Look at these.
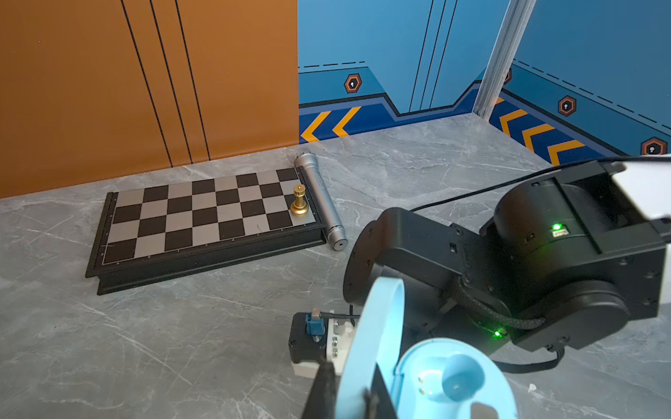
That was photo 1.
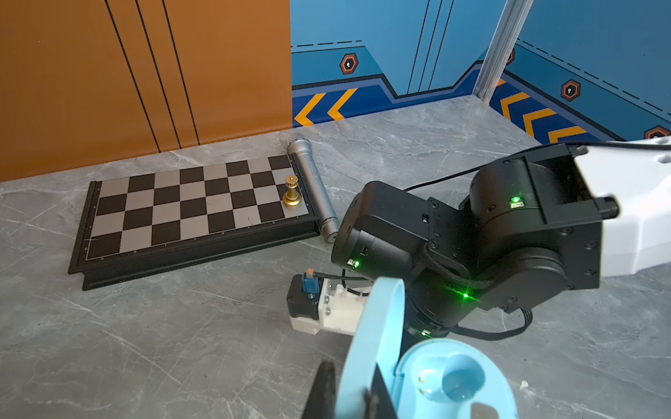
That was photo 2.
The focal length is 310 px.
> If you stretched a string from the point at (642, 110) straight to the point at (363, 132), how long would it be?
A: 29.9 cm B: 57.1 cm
B
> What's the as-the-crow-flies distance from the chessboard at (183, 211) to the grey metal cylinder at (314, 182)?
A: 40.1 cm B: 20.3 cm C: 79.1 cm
B
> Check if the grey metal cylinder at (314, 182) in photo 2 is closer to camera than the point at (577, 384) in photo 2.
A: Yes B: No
B
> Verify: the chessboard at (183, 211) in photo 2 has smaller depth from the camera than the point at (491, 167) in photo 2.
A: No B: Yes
A
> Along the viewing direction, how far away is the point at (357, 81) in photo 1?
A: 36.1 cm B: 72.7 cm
B
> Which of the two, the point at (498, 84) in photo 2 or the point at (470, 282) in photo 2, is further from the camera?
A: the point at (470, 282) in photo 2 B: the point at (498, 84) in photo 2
B
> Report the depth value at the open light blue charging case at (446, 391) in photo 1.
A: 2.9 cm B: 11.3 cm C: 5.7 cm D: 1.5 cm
B
